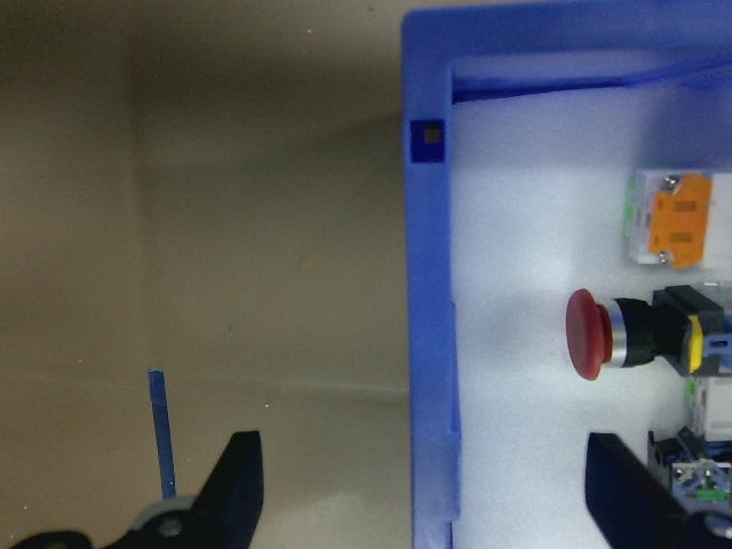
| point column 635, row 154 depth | 0.229 m. |
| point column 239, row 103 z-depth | 0.268 m. |
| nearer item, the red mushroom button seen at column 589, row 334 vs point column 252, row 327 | The red mushroom button seen at column 589, row 334. |
